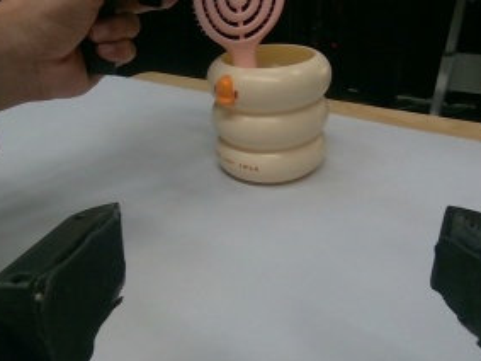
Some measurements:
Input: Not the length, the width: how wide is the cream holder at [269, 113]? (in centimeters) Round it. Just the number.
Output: 10
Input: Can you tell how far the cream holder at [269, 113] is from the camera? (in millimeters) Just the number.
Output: 288
